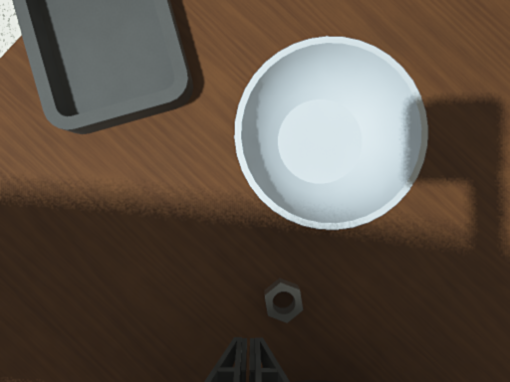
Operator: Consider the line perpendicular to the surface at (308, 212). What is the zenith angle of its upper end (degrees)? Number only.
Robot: 68
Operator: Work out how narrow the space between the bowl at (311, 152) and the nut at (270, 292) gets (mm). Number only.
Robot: 40
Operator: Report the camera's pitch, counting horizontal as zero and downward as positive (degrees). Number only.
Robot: 90
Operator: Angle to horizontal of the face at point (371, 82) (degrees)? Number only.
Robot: 60
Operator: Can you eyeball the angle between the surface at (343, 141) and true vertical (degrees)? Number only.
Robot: 90
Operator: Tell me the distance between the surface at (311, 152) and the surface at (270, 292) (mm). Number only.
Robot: 80
